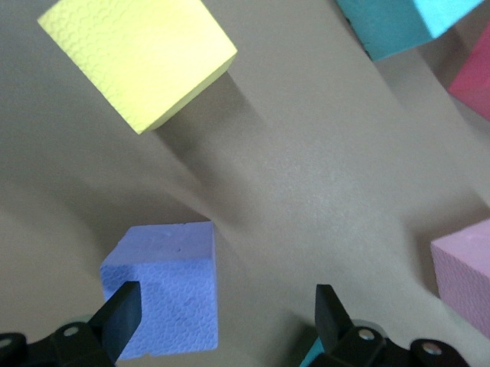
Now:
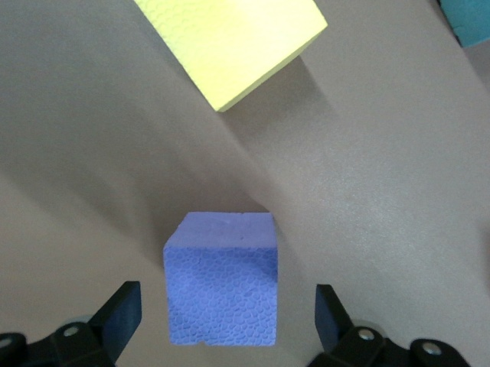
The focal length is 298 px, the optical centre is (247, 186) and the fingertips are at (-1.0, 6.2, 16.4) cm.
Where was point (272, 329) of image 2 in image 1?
[213, 333]
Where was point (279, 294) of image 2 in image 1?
[224, 298]
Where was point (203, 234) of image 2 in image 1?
[142, 249]
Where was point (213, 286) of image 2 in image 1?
[153, 300]
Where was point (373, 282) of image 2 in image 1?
[313, 277]
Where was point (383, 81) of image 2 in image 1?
[306, 92]
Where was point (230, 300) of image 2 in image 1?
[171, 311]
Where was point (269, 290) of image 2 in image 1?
[207, 297]
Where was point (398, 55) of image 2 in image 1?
[317, 68]
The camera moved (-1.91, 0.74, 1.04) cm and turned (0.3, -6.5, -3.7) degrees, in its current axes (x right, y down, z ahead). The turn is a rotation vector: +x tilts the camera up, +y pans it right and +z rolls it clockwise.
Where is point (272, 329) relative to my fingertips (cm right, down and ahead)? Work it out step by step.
Match in image 1: (213, 333)
Lens distortion: small
Corrected for the turn = (213, 333) rotated by (-0.3, 6.5, 3.7) degrees = (237, 332)
Shift in x = 237 − 272 = -35 px
Pixels from centre = 237 − 247 = -10 px
Depth = (focal length × move right − pixels from centre × move ahead) / shift = (298 × (-1.91) − (-10) × 1.04) / (-35) = (-569.18 − (-10.4)) / (-35) = -558.78 / (-35) = 16.0 cm
Right of the camera = (x − centre x) × depth / focal length = (272 − 247) × 16.0 / 298 = 1.3 cm
Down from the camera = (y − centre y) × depth / focal length = (329 − 186) × 16.0 / 298 = 7.7 cm
Offset = (right, down, depth) − fingertips = (1.3, 7.7, 16.0) − (-1.0, 6.2, 16.4) = (2.3, 1.5, -0.4) cm
Between the fingers? maybe
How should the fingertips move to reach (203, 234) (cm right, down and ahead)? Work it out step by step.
Match in image 1: (142, 249)
Lens distortion: small
Corrected for the turn = (142, 249) rotated by (-0.3, 6.5, 3.7) degrees = (175, 243)
Shift in x = 175 − 203 = -28 px
Pixels from centre = 175 − 247 = -72 px
Depth = (focal length × move right − pixels from centre × move ahead) / shift = (298 × (-1.91) − (-72) × 1.04) / (-28) = (-569.18 − (-74.88)) / (-28) = -494.3 / (-28) = 17.7 cm
Right of the camera = (x − centre x) × depth / focal length = (203 − 247) × 17.7 / 298 = -2.6 cm
Down from the camera = (y − centre y) × depth / focal length = (234 − 186) × 17.7 / 298 = 2.9 cm
Offset = (right, down, depth) − fingertips = (-2.6, 2.9, 17.7) − (-1.0, 6.2, 16.4) = (-1.6, -3.3, 1.3) cm
Between the fingers? no
